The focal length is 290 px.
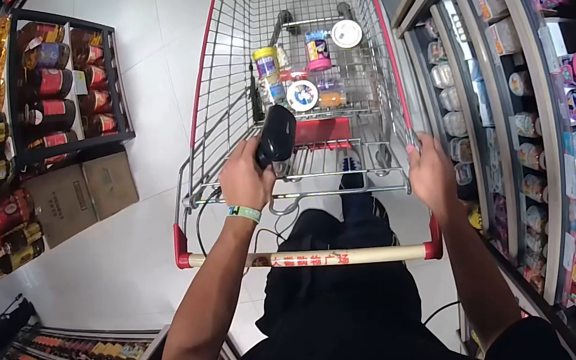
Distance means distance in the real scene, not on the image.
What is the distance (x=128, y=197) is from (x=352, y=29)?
146.4 centimetres

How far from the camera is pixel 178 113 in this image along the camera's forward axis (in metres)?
1.456

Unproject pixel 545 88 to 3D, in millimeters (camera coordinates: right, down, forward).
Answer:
(483, -200, 366)

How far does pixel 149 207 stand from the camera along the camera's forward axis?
160.1cm

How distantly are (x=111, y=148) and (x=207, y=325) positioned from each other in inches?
59.24

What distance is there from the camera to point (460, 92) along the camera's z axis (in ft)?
2.671

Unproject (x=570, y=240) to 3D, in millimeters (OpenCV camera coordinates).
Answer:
(614, 115, 385)

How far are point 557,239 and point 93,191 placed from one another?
6.052 ft

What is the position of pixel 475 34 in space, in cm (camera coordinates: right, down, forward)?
(47.0, -40.5, 56.3)

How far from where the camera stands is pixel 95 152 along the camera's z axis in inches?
51.05

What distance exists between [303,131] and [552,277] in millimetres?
750

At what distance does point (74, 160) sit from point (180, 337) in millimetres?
1326

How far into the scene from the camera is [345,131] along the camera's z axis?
692 mm

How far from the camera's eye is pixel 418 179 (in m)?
0.430

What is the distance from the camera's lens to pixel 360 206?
3.032 feet

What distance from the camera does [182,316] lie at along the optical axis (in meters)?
0.333

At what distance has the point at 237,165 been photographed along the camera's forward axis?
1.497 feet

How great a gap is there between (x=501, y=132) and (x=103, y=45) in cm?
206.9
